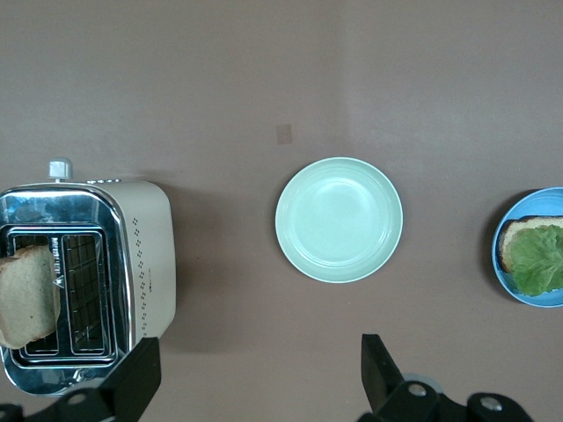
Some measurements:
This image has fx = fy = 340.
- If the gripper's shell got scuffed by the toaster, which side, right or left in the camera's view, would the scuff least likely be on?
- right
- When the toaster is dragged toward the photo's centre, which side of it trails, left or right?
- left
